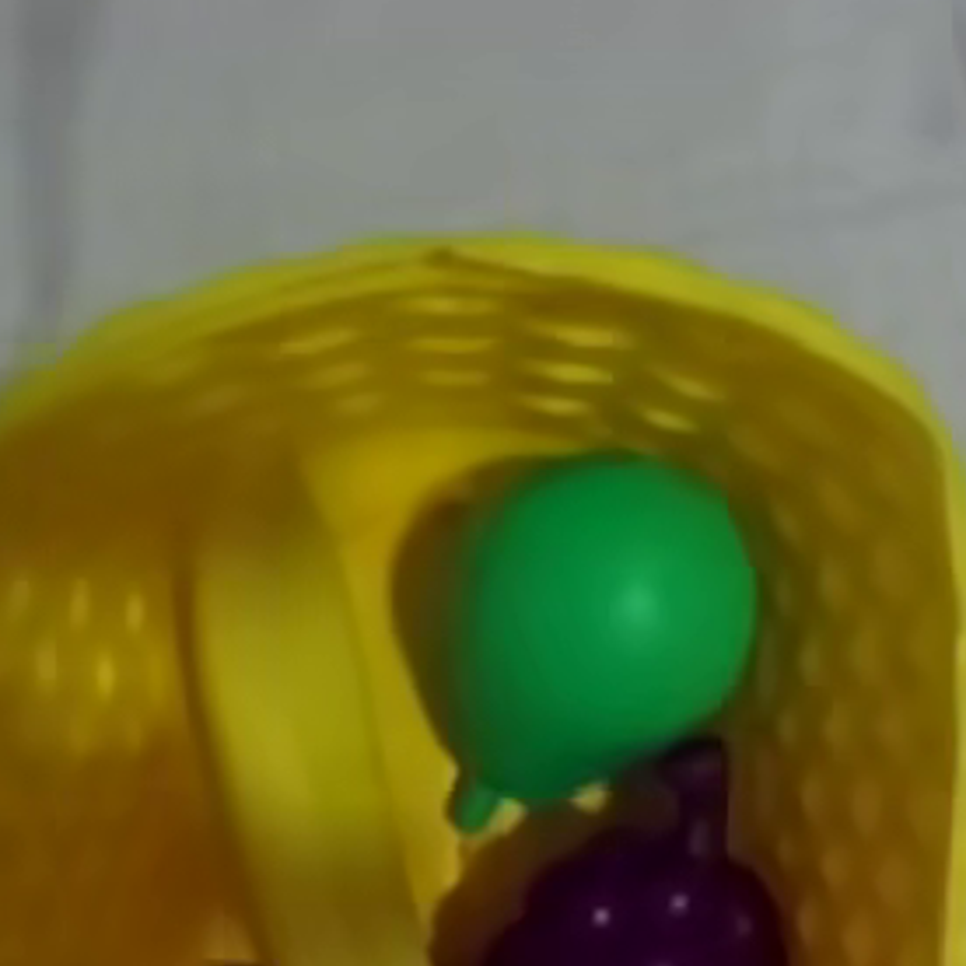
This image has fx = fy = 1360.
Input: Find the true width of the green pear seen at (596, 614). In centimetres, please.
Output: About 7.0 cm
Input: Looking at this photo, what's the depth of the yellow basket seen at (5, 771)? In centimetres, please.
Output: About 25.6 cm
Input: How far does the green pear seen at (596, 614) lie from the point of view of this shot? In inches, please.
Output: About 10.8 in
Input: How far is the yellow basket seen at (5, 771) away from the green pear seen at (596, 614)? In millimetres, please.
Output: About 122 mm
